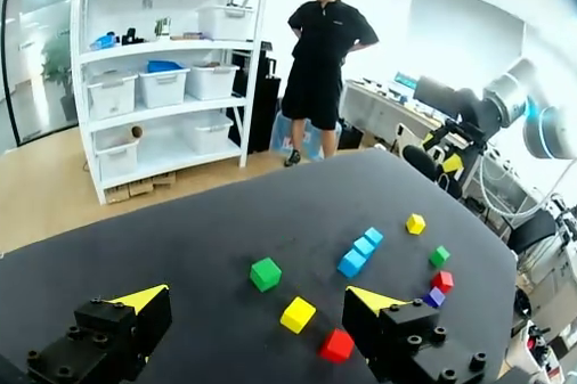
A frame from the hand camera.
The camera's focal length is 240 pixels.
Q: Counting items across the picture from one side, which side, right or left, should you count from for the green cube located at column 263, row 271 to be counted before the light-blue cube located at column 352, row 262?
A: left
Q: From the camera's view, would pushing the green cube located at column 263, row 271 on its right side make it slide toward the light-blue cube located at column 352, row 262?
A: no
